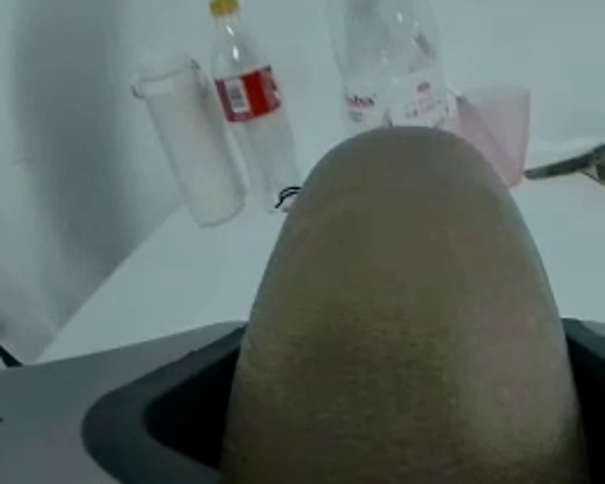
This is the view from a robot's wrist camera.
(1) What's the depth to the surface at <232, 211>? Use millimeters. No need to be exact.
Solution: about 467 mm
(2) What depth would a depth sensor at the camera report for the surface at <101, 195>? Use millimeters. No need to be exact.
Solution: about 613 mm
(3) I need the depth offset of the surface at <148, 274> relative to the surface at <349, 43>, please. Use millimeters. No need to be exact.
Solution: about 163 mm
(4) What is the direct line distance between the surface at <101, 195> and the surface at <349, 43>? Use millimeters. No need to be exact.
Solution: about 528 mm
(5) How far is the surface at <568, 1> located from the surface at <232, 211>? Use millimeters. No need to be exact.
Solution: about 472 mm
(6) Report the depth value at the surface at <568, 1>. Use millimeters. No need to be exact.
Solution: about 236 mm
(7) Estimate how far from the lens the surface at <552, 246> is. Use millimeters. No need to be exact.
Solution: about 258 mm
